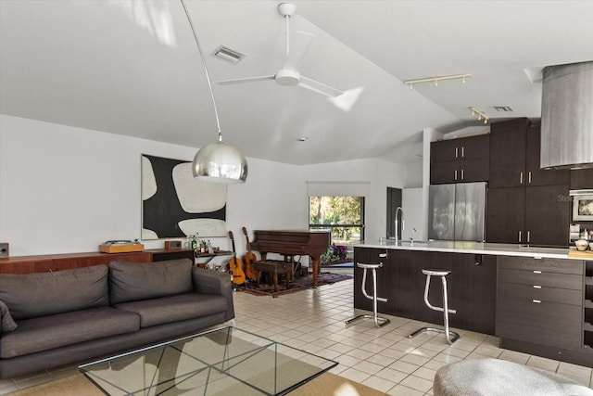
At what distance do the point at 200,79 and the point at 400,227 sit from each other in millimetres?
6088

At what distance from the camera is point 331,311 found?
5098 millimetres

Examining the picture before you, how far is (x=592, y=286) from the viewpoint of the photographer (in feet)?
11.5

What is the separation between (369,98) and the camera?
533cm

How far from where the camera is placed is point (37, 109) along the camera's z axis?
14.1ft

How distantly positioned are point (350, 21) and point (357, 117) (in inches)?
113

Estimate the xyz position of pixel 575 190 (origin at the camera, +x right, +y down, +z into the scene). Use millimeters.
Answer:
(4124, -109, 5426)

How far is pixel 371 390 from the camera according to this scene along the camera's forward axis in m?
2.77

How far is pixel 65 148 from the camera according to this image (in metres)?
4.75

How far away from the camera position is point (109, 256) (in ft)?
15.5

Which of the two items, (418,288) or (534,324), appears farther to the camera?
(418,288)

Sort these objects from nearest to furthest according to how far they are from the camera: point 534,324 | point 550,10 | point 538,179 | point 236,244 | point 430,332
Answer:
point 550,10
point 534,324
point 430,332
point 538,179
point 236,244

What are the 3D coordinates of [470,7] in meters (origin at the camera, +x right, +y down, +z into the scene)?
(1.30, -1.42, 2.75)

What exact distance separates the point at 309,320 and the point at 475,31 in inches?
141

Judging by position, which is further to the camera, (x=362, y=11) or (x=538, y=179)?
(x=538, y=179)

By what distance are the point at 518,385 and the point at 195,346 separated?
216cm

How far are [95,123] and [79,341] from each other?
298 centimetres

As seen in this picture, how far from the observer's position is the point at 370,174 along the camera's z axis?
8.38 metres

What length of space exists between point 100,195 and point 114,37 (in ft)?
8.14

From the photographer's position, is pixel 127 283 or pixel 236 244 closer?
pixel 127 283

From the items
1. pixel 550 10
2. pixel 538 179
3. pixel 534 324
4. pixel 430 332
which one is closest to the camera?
pixel 550 10

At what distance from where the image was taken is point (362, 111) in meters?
5.80

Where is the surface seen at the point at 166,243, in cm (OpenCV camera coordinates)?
(-200, 70, 563)
